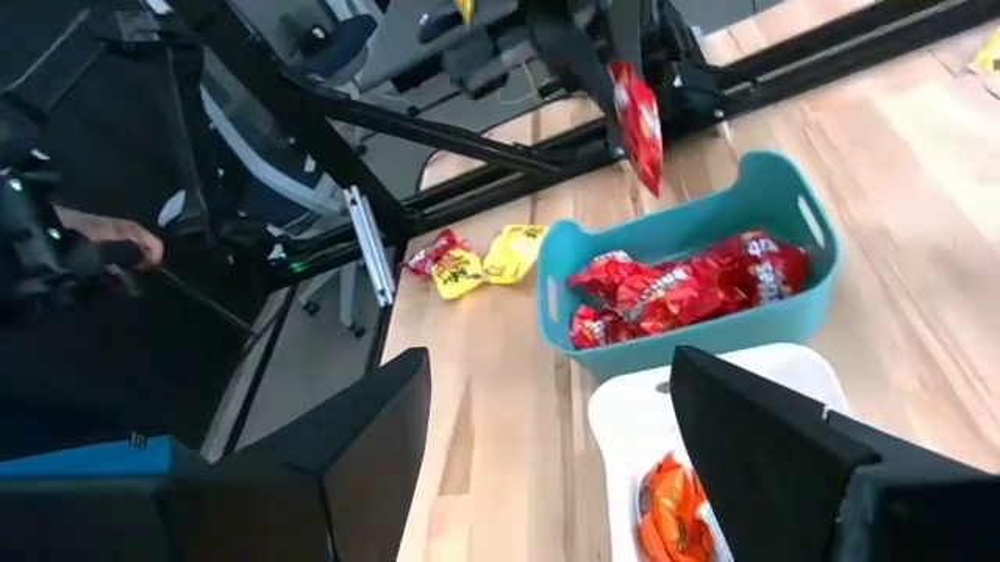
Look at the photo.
Question: which direction should the robot hand go, and how much, to face the white tray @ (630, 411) straight on
Round it. Reply in plain English.
Answer: Getting the TCP in line with the white tray takes 7cm to the right and 14cm down.

Question: Along the tool's pointing axis, how far past the tip is the red candy packet @ (636, 106)? Round it. Reply in plain English.
Answer: Along the gripper's pointing direction, the red candy packet @ (636, 106) lies ahead of the fingertips by 23cm.

Question: does the tool need to go right to center on the red candy packet @ (636, 106)
(yes/no)
Answer: yes

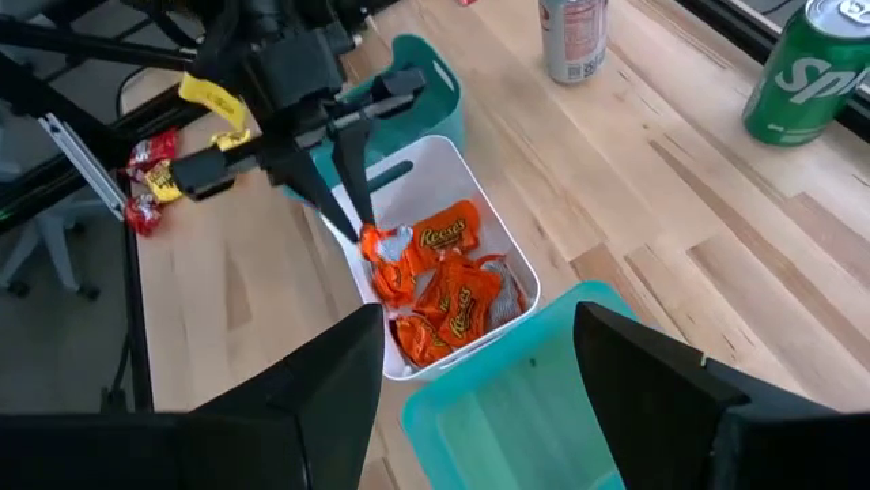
Question: which direction should the robot hand go, and how much, to face the green can @ (817, 67) straight on
Round it. Reply in plain English.
Answer: Getting the TCP in line with the green can @ (817, 67) takes 26cm to the right and 7cm up.

Question: Along the tool's pointing axis, how far past the tip is the silver can @ (566, 19)? Round it. Reply in plain English.
Answer: Along the gripper's pointing direction, the silver can @ (566, 19) lies ahead of the fingertips by 37cm.

Question: does the tool need to go right to center on the orange packet @ (424, 347)
(yes/no)
Answer: no

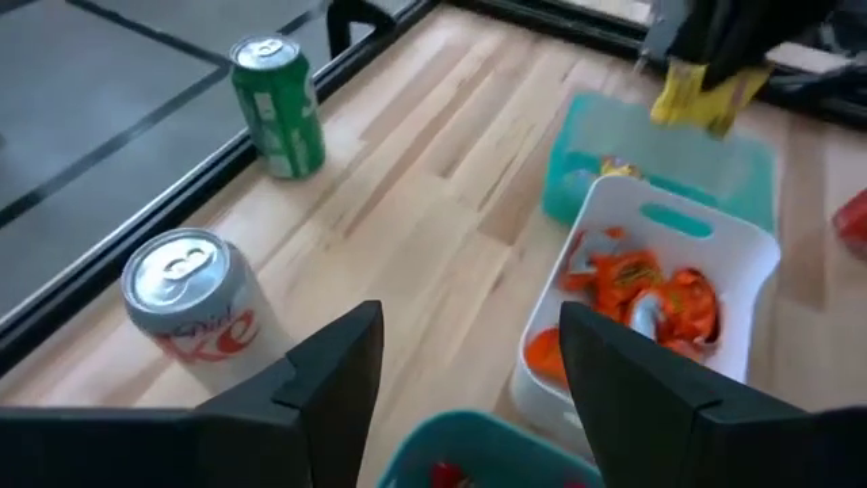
Question: which direction should the robot hand go, and how much, to face the green can @ (272, 82) straight on
Round it. Reply in plain English.
Answer: Getting the TCP in line with the green can @ (272, 82) takes 14cm to the left and 6cm up.

Question: Along the tool's pointing axis, how far past the tip is the green can @ (272, 82)? Round it. Reply in plain English.
Answer: Along the gripper's pointing direction, the green can @ (272, 82) lies ahead of the fingertips by 27cm.

Question: does the tool need to go right to center on the silver soda can @ (194, 297)
(yes/no)
Answer: no

